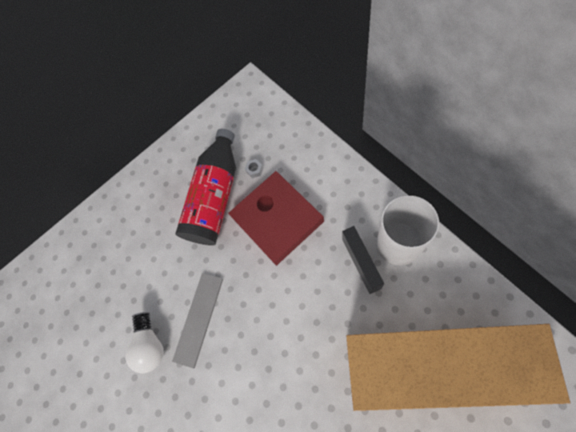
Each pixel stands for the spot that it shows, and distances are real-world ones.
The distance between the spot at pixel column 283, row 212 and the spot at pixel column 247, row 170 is 10.2 cm.
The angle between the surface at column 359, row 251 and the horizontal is 0 degrees.
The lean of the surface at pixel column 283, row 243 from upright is 90 degrees.
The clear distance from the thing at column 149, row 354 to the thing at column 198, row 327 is 1.4 cm.
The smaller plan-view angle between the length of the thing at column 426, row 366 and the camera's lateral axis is 3 degrees.
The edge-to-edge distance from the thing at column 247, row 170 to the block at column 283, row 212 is 2.3 cm.
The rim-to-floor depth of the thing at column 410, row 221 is 10.2 cm.
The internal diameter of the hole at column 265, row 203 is 2.7 cm.
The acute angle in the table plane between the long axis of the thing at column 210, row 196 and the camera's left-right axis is 78 degrees.
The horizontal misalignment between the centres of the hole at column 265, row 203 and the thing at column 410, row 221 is 20.8 cm.
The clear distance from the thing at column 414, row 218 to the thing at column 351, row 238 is 2.1 cm.
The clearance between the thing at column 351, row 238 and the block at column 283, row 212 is 4.0 cm.
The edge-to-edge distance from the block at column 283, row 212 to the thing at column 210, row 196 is 0.6 cm.
